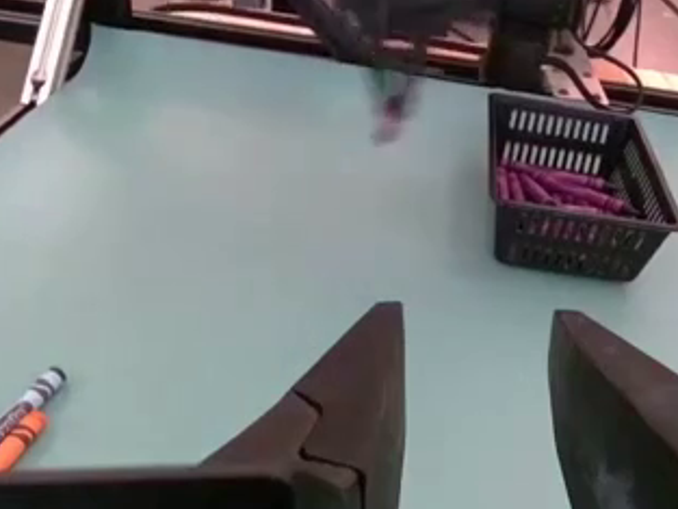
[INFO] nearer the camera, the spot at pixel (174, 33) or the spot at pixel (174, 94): the spot at pixel (174, 94)
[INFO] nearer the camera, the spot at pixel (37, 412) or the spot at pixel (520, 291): the spot at pixel (37, 412)
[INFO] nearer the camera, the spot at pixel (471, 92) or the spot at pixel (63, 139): the spot at pixel (63, 139)
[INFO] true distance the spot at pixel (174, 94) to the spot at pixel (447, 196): 24.1 centimeters
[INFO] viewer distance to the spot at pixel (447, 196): 48.2 centimeters
